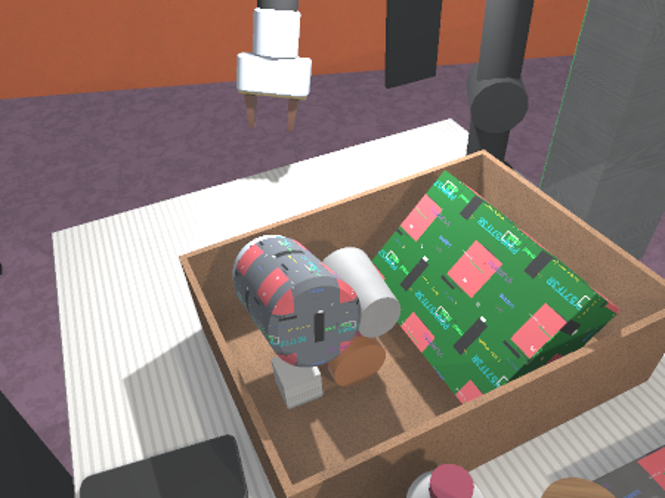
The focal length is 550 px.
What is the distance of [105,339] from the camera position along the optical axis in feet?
2.18

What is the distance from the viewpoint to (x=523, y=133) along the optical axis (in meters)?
2.76

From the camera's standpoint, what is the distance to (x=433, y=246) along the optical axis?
600 millimetres

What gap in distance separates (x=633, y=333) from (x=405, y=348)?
0.753ft

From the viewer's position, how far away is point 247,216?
2.739ft

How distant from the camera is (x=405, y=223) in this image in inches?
25.02

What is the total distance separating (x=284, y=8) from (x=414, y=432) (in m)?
0.56

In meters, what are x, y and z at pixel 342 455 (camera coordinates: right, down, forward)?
(0.009, 0.204, 0.532)

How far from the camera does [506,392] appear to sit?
17.56 inches

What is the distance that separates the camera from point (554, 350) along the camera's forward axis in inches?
19.85

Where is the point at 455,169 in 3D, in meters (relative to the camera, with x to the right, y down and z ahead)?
(0.152, -0.098, 0.702)

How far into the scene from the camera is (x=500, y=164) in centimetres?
68.8

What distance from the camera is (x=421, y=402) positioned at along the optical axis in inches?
22.63

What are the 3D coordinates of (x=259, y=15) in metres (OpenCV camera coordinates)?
(-0.096, -0.301, 0.734)

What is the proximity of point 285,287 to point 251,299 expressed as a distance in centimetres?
5.4
